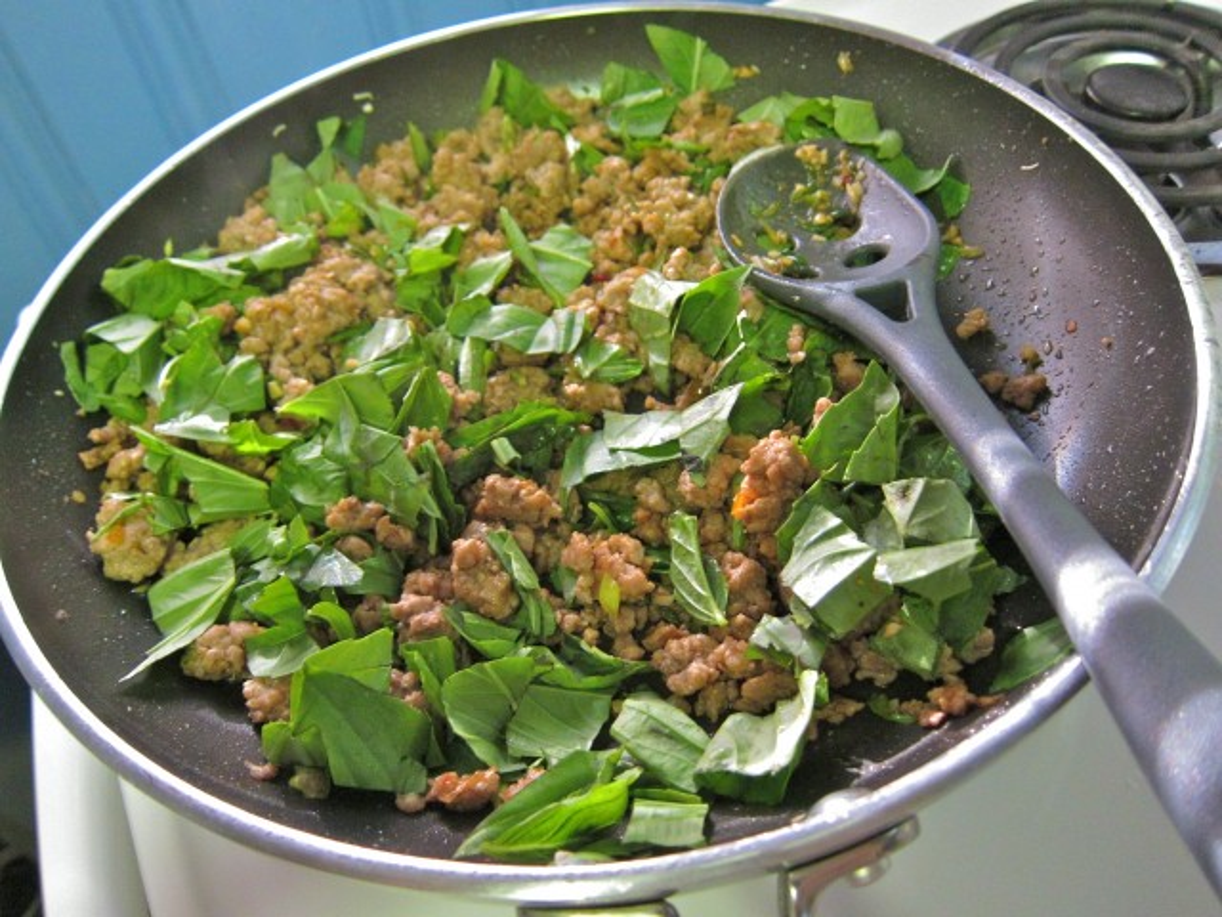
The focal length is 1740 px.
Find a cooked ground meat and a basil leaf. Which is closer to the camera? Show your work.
Cooked ground meat: at (516, 465), depth ≈ 45.4 cm
Basil leaf: at (554, 809), depth ≈ 38.4 cm
Comparison: 38.4 < 45.4
Closer to the camera: basil leaf
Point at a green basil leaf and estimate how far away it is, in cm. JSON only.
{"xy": [359, 713], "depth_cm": 40.3}
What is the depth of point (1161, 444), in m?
0.413
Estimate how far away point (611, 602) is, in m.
0.424
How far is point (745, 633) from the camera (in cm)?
42.0
